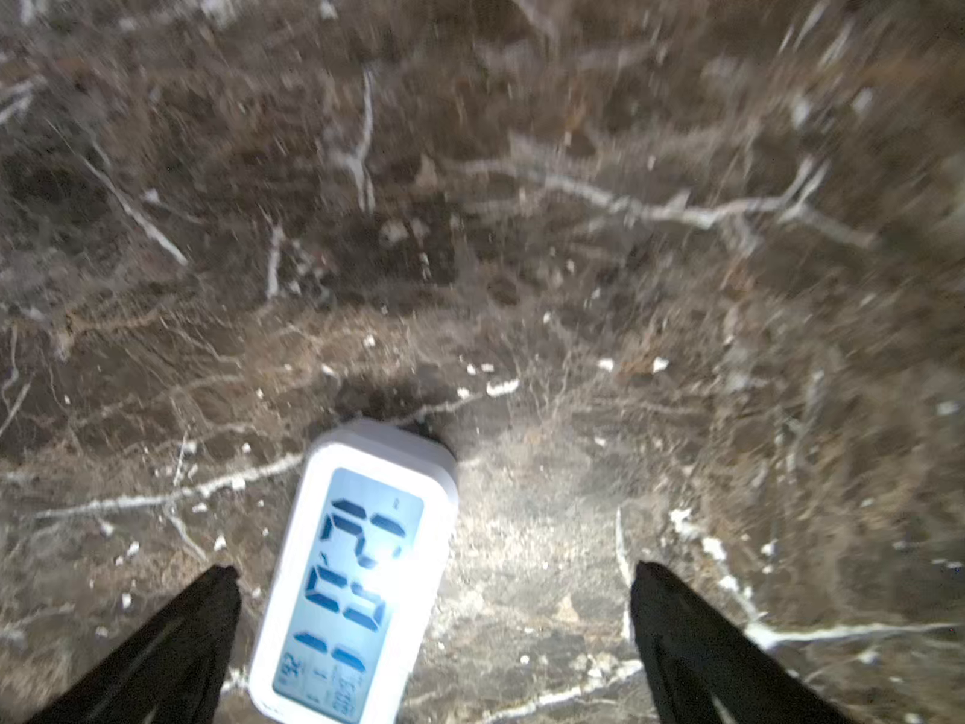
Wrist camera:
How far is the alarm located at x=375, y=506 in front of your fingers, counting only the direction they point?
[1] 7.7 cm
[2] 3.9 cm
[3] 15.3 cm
[1]

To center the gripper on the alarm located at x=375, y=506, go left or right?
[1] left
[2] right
[1]

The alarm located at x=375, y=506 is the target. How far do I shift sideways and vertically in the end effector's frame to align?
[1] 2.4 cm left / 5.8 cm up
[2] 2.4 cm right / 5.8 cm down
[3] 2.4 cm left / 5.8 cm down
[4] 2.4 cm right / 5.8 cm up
[3]

